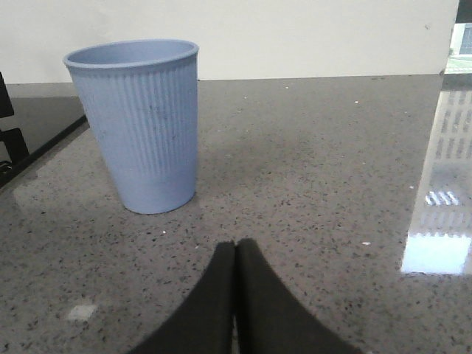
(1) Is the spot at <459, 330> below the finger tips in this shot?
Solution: Yes
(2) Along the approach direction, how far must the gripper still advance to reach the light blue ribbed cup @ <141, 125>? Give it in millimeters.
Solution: 112
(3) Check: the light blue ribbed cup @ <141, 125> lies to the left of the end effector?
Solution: Yes
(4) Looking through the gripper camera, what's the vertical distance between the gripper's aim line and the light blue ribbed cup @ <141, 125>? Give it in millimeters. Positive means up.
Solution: 20
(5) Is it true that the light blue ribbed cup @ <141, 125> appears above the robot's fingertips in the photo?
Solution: Yes
